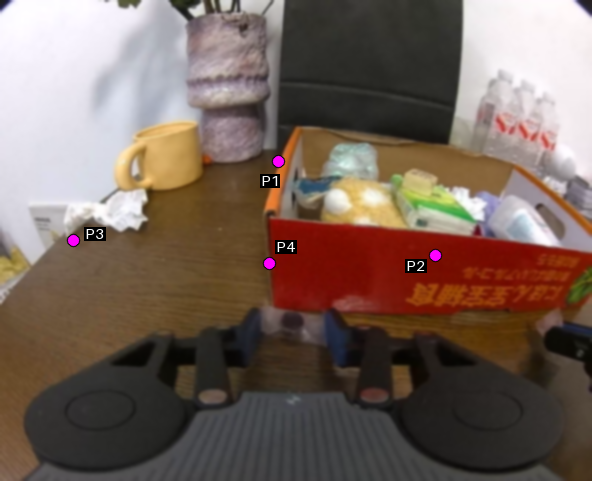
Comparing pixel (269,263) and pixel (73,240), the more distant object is pixel (73,240).
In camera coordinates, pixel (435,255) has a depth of 14 cm.
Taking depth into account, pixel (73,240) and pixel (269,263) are 26 cm apart.
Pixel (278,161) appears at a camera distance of 40 cm.
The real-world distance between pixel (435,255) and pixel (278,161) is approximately 31 cm.
